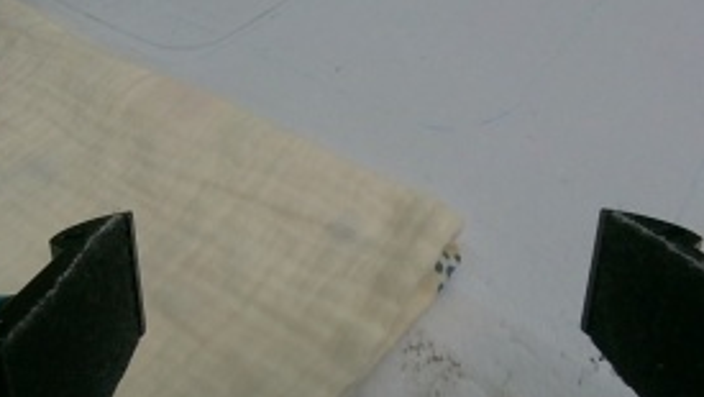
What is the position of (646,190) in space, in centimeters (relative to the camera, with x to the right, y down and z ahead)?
(10.5, -0.2, 21.0)

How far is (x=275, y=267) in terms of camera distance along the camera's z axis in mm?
179

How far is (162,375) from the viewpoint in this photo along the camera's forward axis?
0.15 meters

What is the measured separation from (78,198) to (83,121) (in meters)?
0.04

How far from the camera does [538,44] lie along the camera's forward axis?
0.890 feet

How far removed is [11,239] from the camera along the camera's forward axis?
0.600 ft

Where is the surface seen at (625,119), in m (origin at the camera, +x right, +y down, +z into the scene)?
(0.110, -0.032, 0.237)

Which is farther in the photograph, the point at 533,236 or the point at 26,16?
the point at 26,16

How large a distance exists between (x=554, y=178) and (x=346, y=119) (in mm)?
83

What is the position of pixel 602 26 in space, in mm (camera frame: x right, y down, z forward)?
(121, -83, 284)

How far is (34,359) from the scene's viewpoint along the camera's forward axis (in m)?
0.06

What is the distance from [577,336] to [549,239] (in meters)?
0.04

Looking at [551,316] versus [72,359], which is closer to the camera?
[72,359]

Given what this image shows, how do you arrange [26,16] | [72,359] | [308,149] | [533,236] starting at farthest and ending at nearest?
1. [26,16]
2. [308,149]
3. [533,236]
4. [72,359]

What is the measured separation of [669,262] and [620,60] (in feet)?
0.69

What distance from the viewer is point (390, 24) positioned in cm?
28.1

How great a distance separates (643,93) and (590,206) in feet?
0.25

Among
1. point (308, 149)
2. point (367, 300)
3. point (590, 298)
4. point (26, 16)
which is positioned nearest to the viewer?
point (590, 298)

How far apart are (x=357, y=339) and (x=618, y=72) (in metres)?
0.18

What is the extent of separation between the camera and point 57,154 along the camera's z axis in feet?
0.69

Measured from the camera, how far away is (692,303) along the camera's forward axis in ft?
0.26

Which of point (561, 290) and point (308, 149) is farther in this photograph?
point (308, 149)

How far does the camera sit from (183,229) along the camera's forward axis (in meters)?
0.19
